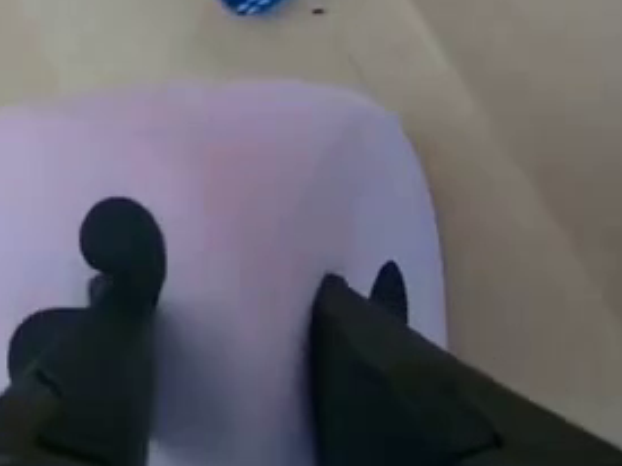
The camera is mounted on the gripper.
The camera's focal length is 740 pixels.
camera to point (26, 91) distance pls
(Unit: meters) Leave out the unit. 0.193
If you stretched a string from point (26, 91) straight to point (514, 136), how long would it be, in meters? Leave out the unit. 0.126
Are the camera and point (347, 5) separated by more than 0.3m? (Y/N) N
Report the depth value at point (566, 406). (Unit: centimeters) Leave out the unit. 15.0
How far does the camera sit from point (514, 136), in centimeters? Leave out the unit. 15.0
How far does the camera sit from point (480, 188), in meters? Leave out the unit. 0.153
